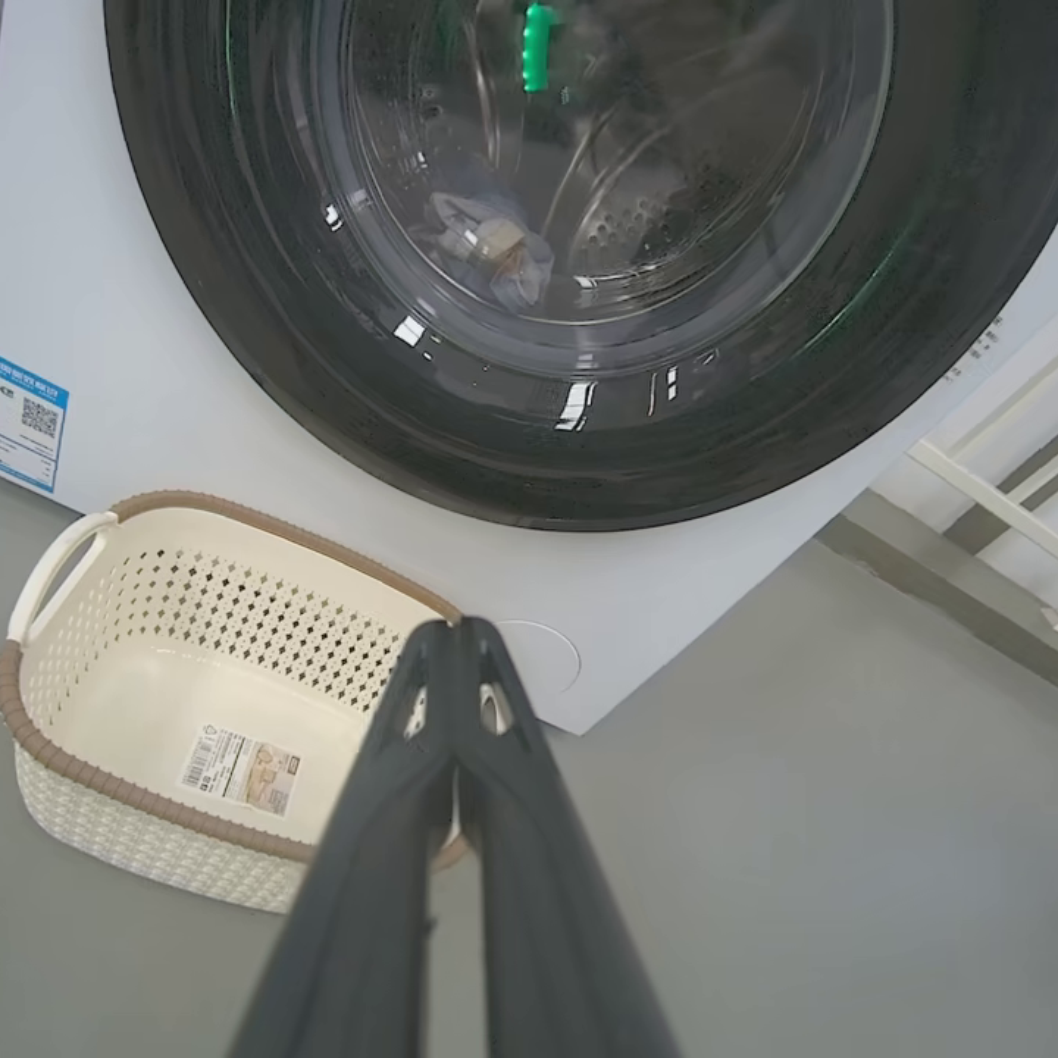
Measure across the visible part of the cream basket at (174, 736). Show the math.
True span: about 22.8 cm
Endpoints: (113, 864), (278, 522)
Apparent span = sqrt((278 - 113)^2 + (864 - 522)^2) = 380 px
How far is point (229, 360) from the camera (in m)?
0.459
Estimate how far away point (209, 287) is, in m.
0.399
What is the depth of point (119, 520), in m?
0.438
